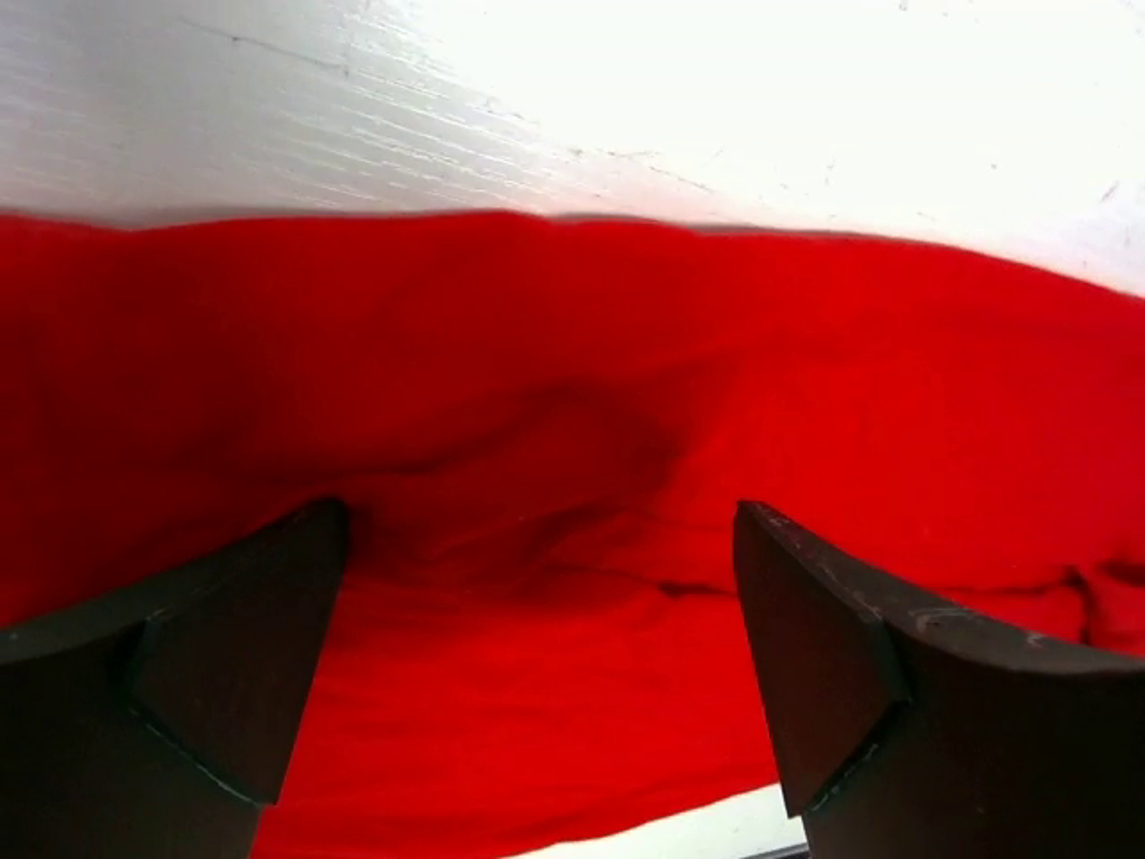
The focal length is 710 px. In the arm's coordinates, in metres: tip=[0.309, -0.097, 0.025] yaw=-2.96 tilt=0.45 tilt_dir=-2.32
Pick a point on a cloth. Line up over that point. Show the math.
Cloth: pixel (573, 450)
Spot straight below the gripper: (520, 489)
Error right in the image ~ 0.013 m
Error up in the image ~ 0.007 m
Image right, in the arm's axes = (cos(yaw), sin(yaw)) = (cos(-2.96), sin(-2.96)) = (-0.984, -0.181)
Image up, in the arm's axes = (-sin(yaw), cos(yaw)) = (0.181, -0.984)
Move = error right * image right + error up * image up = 0.013 * (-0.984, -0.181) + 0.007 * (0.181, -0.984) = (-0.012, -0.009) m
New position = tip + move = (0.309, -0.097) + (-0.012, -0.009) = (0.297, -0.106) m
Length of the move = sqrt((-0.012)**2 + (-0.009)**2) = 0.015 m
Already lined up (within 0.02 m)? 0.015 < 0.02, so yes
